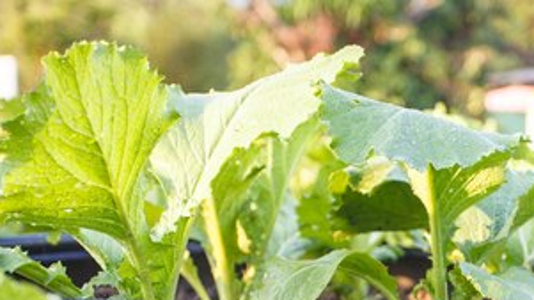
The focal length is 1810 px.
Width-wise, the broad green leaf at pixel 93,155 comes in at 0.15 meters.
The camera's distance to the broad green leaf at pixel 93,155 comes out to 1.60 meters.
The object referred to as the broad green leaf at pixel 93,155 is roughly 0.23 meters long.
